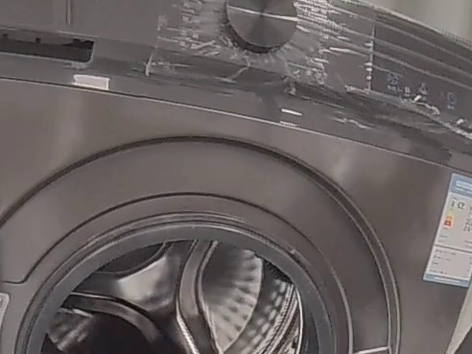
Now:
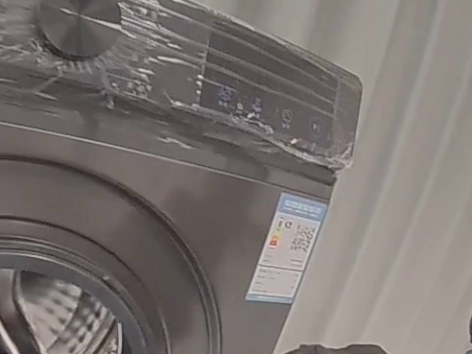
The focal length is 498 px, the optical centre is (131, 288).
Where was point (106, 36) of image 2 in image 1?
[286, 31]
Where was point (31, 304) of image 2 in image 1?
[212, 306]
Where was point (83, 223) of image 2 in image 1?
[272, 200]
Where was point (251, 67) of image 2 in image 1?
[416, 55]
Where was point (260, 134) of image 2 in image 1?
[428, 116]
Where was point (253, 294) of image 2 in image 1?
[430, 274]
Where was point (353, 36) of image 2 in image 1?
out of view
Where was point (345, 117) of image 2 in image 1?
out of view
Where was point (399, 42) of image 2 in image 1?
out of view
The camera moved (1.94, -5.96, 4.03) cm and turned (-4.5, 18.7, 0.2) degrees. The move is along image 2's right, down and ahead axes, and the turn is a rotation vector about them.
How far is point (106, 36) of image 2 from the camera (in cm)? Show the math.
In image 1: (286, 31)
Lens distortion: too large to triangulate
Depth ≈ 31.9 cm
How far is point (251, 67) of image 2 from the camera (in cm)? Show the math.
In image 1: (416, 55)
Lens distortion: too large to triangulate
Depth ≈ 38.3 cm
